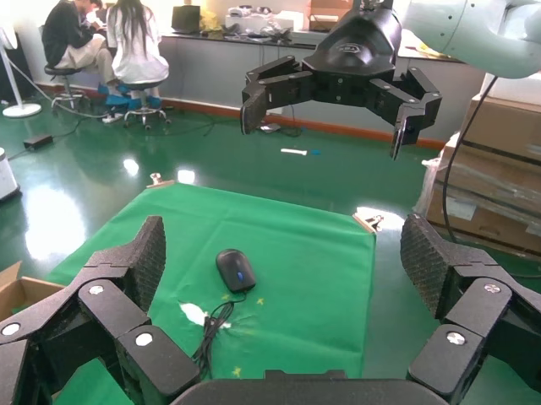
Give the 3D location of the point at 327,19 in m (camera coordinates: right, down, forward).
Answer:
(0.467, -1.504, 3.037)

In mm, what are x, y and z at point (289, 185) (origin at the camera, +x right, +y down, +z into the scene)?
(133, -122, 2607)

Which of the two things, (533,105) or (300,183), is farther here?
(300,183)

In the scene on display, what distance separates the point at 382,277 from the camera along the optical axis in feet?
5.897

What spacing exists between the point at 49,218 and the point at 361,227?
1953mm

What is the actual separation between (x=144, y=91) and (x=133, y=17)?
0.726 meters

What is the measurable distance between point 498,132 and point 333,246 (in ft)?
4.176

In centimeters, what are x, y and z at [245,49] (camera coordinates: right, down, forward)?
(-22.4, -137.3, 329.2)

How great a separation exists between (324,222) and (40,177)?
92.40 inches

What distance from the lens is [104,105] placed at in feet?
12.132

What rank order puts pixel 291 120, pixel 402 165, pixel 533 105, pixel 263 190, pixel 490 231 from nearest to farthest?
pixel 533 105, pixel 490 231, pixel 263 190, pixel 402 165, pixel 291 120

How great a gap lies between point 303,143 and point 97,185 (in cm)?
168.9

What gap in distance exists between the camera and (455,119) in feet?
9.493

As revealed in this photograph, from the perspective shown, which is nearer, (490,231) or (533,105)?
(533,105)

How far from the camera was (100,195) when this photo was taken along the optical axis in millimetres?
2358

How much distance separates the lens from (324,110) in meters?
3.368

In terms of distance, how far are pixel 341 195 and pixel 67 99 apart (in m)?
2.988

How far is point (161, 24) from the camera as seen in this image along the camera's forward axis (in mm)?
3330

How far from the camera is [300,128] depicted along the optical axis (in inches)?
136.95

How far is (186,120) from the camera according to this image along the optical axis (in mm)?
3495

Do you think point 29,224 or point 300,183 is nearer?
point 29,224

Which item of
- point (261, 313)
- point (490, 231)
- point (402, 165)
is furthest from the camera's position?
point (402, 165)

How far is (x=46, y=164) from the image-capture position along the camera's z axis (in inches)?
103.76
